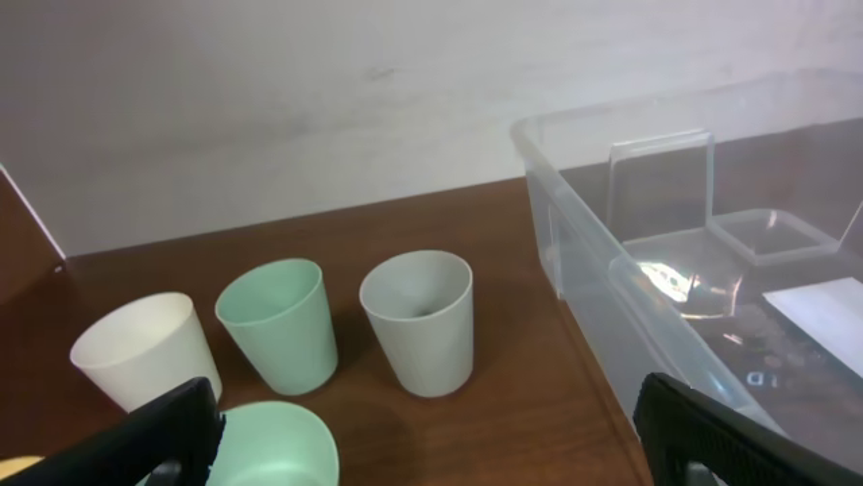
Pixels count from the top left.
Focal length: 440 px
If the gripper were to line up with the green cup at (286,348), would it shift left or right?
[a] left
[b] right
Answer: [a]
quick check: the container at (696,184) left or right of the tool tip
[a] right
[b] left
Answer: [a]
How far must the jaws travel forward to reach the level of the green cup at (286,348)?
[a] 28 centimeters
[b] 17 centimeters
Answer: [b]
